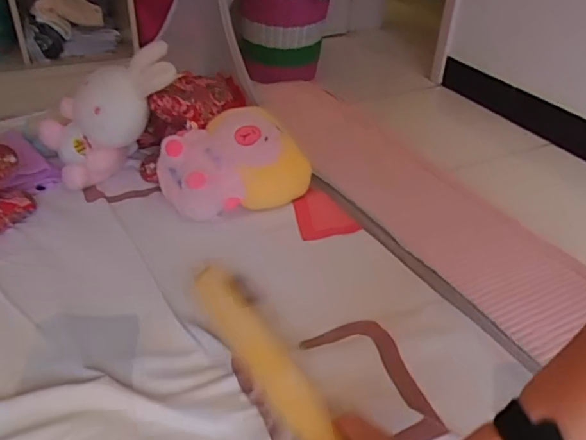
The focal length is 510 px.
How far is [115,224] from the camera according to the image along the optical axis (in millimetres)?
741

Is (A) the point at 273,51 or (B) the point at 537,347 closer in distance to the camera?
(B) the point at 537,347

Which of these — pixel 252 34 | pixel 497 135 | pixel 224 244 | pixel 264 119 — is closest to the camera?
pixel 224 244

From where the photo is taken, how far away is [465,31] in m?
1.807

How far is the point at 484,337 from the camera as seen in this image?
22.16 inches

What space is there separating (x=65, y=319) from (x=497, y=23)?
1.609 metres

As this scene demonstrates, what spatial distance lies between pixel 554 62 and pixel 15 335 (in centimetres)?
158.3

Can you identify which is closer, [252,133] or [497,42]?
[252,133]

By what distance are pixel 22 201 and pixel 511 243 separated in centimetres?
68.8

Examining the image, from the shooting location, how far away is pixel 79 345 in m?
0.554

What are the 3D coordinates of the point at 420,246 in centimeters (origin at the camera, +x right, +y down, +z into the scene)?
(18.1, 3.8, 72.8)

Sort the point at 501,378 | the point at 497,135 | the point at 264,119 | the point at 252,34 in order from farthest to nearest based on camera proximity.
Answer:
the point at 252,34
the point at 497,135
the point at 264,119
the point at 501,378

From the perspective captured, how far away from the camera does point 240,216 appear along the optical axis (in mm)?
743

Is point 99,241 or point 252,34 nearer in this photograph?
point 99,241

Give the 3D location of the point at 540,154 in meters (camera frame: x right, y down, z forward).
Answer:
(0.763, -0.200, 1.582)

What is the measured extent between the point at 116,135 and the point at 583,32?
4.375 ft

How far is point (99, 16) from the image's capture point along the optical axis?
1.793m

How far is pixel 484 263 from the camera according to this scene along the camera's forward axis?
699 mm

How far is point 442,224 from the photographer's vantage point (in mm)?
766

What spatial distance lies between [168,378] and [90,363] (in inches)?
3.30

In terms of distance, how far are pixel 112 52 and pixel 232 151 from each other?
4.361 feet

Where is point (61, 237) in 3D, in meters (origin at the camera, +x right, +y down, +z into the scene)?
(-0.315, 0.024, 0.701)

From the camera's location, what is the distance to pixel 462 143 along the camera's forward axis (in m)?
1.580
